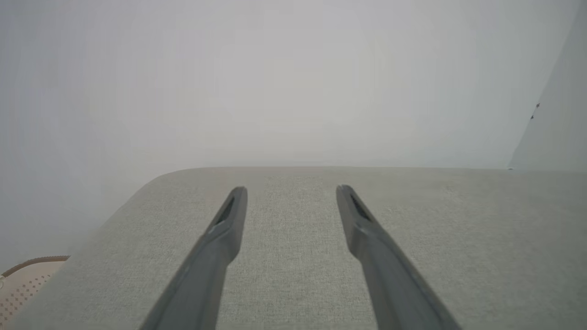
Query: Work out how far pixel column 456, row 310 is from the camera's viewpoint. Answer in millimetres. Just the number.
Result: 205
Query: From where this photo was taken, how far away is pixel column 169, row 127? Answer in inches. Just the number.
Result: 23.7
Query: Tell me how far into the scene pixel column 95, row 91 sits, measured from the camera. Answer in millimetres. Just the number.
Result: 548
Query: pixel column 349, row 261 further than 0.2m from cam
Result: yes
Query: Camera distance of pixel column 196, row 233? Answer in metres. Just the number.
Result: 0.311
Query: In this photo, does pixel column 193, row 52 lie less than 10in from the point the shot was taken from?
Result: no
